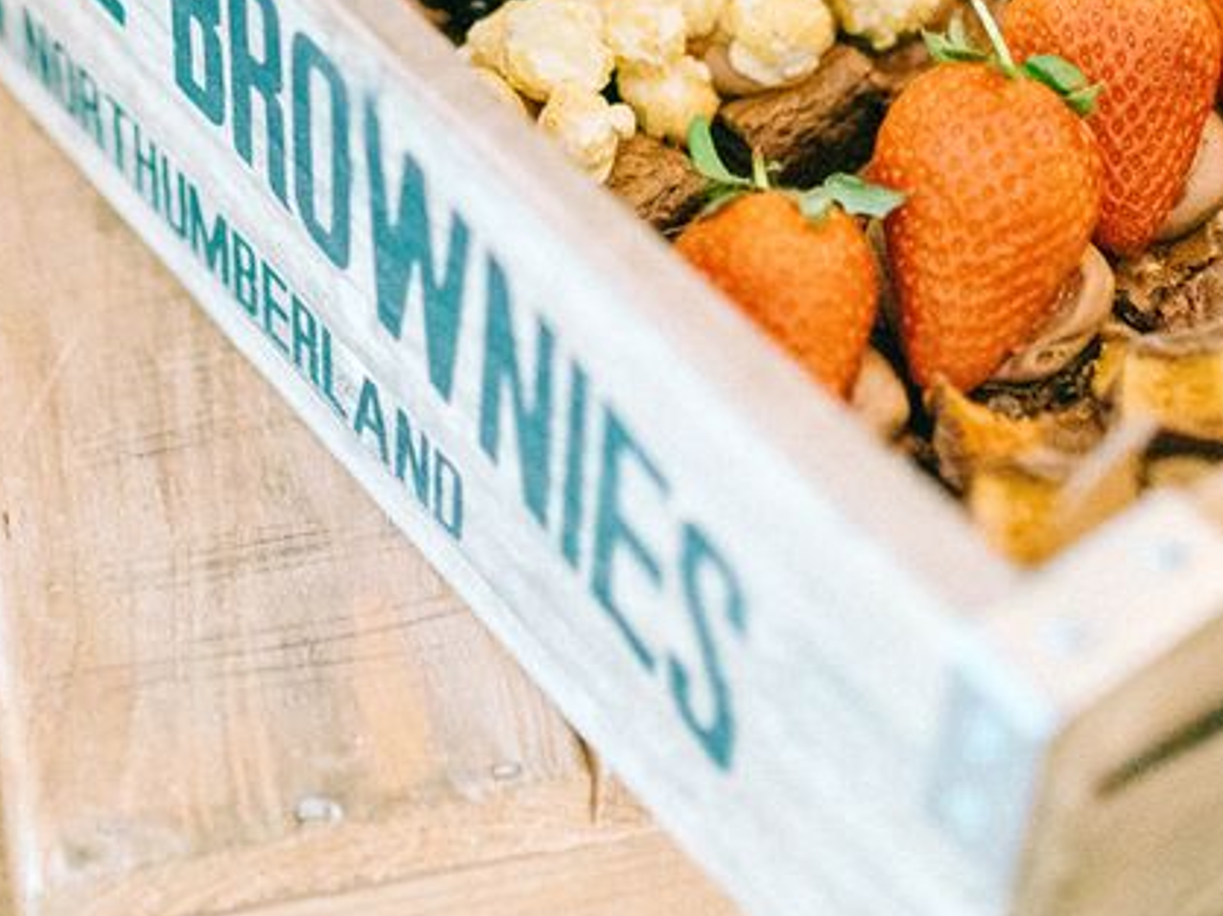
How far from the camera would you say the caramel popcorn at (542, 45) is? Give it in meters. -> 0.613 m
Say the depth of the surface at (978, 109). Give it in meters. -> 0.581 m
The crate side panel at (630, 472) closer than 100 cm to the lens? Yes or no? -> yes
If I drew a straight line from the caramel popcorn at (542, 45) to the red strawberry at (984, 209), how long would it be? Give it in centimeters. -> 7.9 cm
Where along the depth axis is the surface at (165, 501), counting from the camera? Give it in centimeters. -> 61.6 cm
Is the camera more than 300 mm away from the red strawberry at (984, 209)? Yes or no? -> yes
